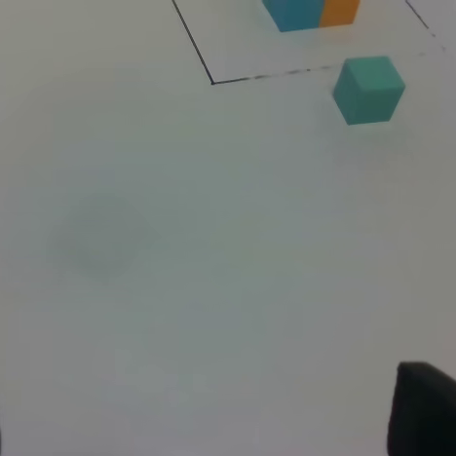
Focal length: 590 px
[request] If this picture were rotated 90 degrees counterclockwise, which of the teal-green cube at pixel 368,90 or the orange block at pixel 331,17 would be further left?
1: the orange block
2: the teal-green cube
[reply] 1
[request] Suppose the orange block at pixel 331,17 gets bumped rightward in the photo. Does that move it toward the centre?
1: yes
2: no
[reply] 2
